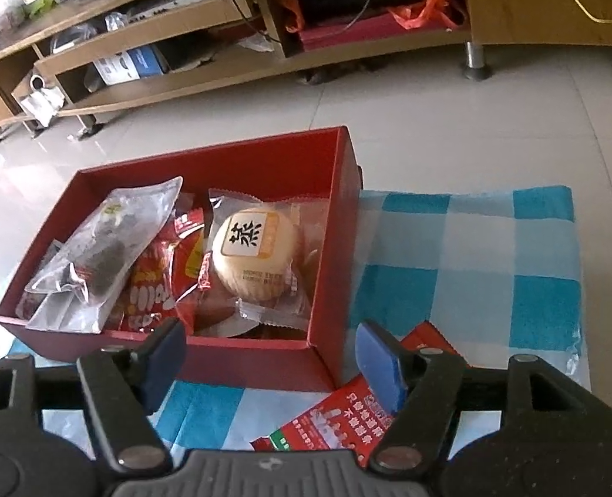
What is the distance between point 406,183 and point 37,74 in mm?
1269

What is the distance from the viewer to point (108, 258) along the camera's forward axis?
0.937 ft

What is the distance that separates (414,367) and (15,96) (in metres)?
1.536

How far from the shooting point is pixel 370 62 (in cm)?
96.8

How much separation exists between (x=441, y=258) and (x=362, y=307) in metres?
0.069

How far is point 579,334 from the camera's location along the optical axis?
24.5cm

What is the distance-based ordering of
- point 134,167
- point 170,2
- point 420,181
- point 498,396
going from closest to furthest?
point 498,396 < point 134,167 < point 420,181 < point 170,2

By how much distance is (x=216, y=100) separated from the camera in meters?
1.098

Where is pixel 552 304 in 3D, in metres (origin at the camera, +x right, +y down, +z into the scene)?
(0.167, 0.039, 0.261)

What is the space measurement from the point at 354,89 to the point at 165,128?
0.507 meters

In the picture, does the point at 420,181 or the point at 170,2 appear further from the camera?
the point at 170,2

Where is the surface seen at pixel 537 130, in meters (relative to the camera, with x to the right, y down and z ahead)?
(0.440, -0.215, 0.723)

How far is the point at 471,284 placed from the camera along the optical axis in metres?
0.291

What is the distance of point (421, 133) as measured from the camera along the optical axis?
0.801 meters

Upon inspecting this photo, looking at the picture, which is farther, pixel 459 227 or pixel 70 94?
pixel 70 94

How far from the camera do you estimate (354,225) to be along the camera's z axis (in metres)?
0.336

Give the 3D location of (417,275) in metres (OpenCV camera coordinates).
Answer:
(0.080, 0.020, 0.308)

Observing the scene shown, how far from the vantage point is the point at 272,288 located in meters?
0.251

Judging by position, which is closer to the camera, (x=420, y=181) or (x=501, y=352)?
(x=501, y=352)

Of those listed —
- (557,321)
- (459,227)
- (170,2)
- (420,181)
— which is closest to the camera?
(557,321)

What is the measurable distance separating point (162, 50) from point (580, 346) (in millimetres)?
1087

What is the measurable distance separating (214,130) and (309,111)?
24.1 cm

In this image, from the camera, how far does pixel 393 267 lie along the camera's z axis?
0.319m
